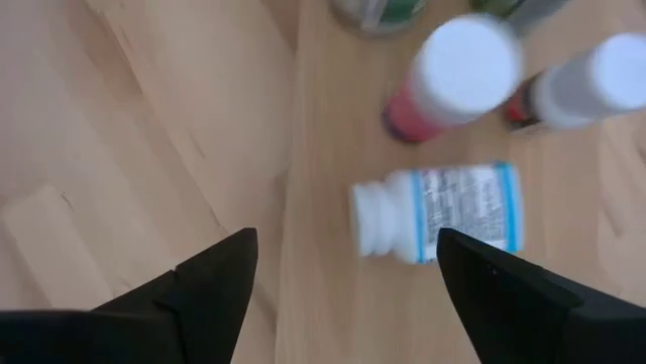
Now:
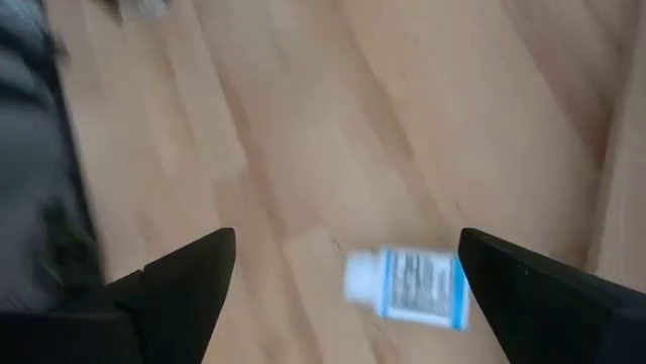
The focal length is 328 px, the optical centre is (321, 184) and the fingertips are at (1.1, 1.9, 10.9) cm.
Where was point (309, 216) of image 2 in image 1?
[29, 177]
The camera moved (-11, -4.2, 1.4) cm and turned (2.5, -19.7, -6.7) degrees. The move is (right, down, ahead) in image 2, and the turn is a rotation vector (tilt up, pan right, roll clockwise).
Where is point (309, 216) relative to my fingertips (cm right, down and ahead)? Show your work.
Same point in image 1: (29, 177)
Lens distortion: small
Corrected for the turn = (29, 177) rotated by (-2.5, 19.7, 6.7) degrees = (190, 170)
Shift in x = 190 - 309 = -119 px
Pixels from centre = 190 - 321 = -131 px
Depth = (focal length * move right - pixels from centre * move ahead) / shift = (328 * (-11) - (-131) * 1.4) / (-119) = (-3608 - (-183.4)) / (-119) = -3424.6 / (-119) = 28.8 cm
Right of the camera = (x - centre x) * depth / focal length = (309 - 321) * 28.8 / 328 = -1.1 cm
Down from the camera = (y - centre y) * depth / focal length = (216 - 184) * 28.8 / 328 = 2.8 cm
Offset = (right, down, depth) - fingertips = (-1.1, 2.8, 28.8) - (1.1, 1.9, 10.9) = (-2.2, 0.9, 17.9) cm
If I closed now, would that point be between the fingertips? no
